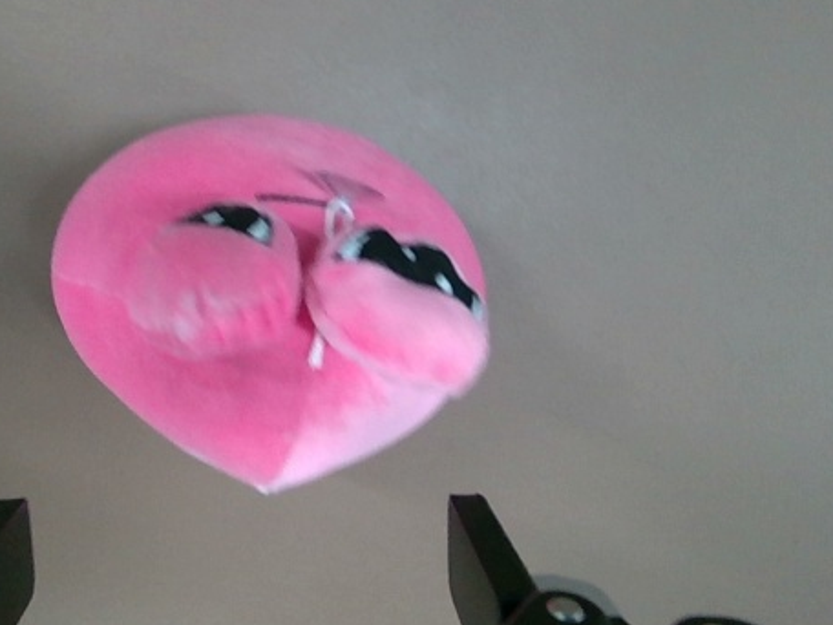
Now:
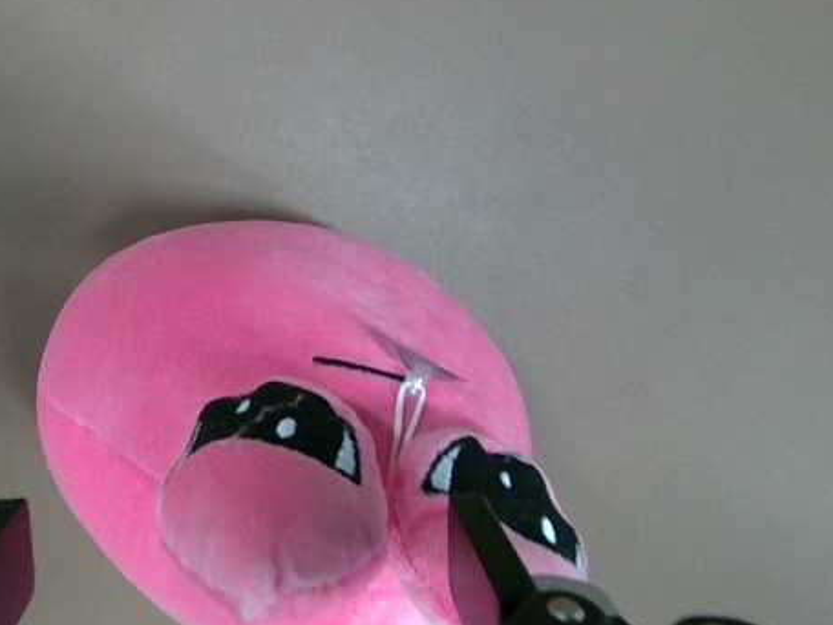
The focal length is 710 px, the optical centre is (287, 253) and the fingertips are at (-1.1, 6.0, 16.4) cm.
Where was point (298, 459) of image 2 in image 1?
[218, 230]
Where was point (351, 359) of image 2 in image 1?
[287, 192]
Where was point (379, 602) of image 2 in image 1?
[328, 377]
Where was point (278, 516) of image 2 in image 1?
[199, 263]
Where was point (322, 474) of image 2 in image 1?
[237, 237]
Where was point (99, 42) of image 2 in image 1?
out of view
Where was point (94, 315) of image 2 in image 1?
[83, 202]
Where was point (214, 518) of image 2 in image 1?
[154, 275]
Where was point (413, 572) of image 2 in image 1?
[328, 320]
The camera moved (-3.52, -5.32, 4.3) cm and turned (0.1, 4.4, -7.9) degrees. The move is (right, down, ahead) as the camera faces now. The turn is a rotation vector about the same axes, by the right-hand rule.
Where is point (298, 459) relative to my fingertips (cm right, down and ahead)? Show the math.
In image 1: (218, 230)
Lens distortion: small
With the camera's turn undone = (218, 230) rotated by (-0.1, -4.4, 7.9) degrees = (166, 218)
Shift in y = 218 − 459 = -241 px
Pixels from centre = 218 − 253 = -35 px
Depth = (focal length × move down − pixels from centre × move ahead) ÷ shift = (710 × (-5.32) − (-35) × 4.3) ÷ (-241) = (-3777.2 − (-150.5)) ÷ (-241) = -3626.7 ÷ (-241) = 15.0 cm
Right of the camera = (x − centre x) × depth ÷ focal length = (298 − 287) × 15.0 ÷ 710 = 0.2 cm
Down from the camera = (y − centre y) × depth ÷ focal length = (459 − 253) × 15.0 ÷ 710 = 4.4 cm
Offset = (right, down, depth) − fingertips = (0.2, 4.4, 15.0) − (-1.1, 6.0, 16.4) = (1.3, -1.6, -1.4) cm
Between the fingers? maybe
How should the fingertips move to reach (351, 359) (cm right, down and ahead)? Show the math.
In image 1: (287, 192)
Lens distortion: small
With the camera's turn undone = (287, 192) rotated by (-0.1, -4.4, 7.9) degrees = (241, 190)
Shift in y = 190 − 359 = -169 px
Pixels from centre = 190 − 253 = -63 px
Depth = (focal length × move down − pixels from centre × move ahead) ÷ shift = (710 × (-5.32) − (-63) × 4.3) ÷ (-169) = (-3777.2 − (-270.9)) ÷ (-169) = -3506.3 ÷ (-169) = 20.7 cm
Right of the camera = (x − centre x) × depth ÷ focal length = (351 − 287) × 20.7 ÷ 710 = 1.9 cm
Down from the camera = (y − centre y) × depth ÷ focal length = (359 − 253) × 20.7 ÷ 710 = 3.1 cm
Offset = (right, down, depth) − fingertips = (1.9, 3.1, 20.7) − (-1.1, 6.0, 16.4) = (3.0, -2.9, 4.3) cm
Between the fingers? no
